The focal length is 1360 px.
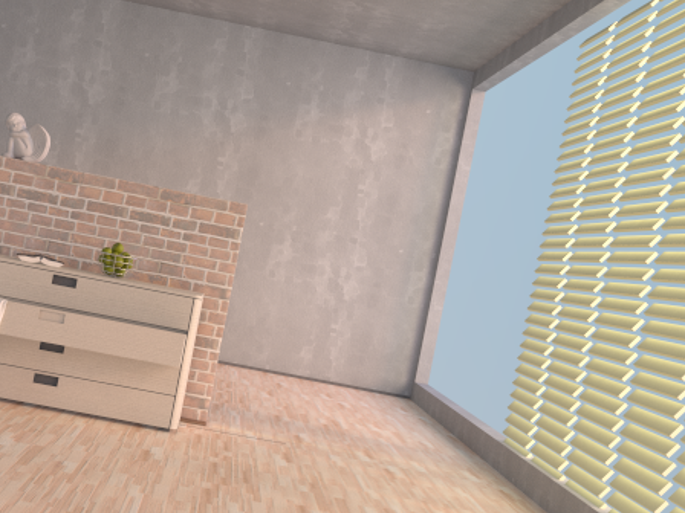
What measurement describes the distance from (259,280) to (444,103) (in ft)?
6.21

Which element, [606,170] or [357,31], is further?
[357,31]

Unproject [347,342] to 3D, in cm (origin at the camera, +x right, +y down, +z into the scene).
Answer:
(4, 64, 1003)

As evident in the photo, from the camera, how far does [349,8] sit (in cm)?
859

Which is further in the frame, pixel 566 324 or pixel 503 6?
pixel 503 6

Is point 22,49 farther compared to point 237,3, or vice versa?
point 22,49

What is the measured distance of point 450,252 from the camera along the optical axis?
10000mm

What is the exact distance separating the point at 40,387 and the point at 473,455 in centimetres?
251

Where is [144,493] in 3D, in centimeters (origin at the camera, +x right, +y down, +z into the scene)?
(-64, 77, 436)

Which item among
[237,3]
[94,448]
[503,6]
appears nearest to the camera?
[94,448]

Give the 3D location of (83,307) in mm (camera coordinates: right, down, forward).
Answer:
(-1117, 221, 5812)

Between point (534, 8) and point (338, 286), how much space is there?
3.10 meters

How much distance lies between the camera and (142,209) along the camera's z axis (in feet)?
20.6

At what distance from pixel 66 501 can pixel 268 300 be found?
600 centimetres

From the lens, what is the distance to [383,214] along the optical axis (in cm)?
1005

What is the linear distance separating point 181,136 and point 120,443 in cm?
491

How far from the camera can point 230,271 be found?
20.7ft

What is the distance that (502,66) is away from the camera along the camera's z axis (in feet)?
29.3

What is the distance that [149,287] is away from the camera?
583 cm

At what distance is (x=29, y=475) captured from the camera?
14.1ft

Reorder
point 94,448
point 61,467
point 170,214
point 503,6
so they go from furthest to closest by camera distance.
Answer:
point 503,6 > point 170,214 > point 94,448 > point 61,467

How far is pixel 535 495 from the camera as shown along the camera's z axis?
233 inches

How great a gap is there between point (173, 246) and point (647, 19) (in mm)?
2334
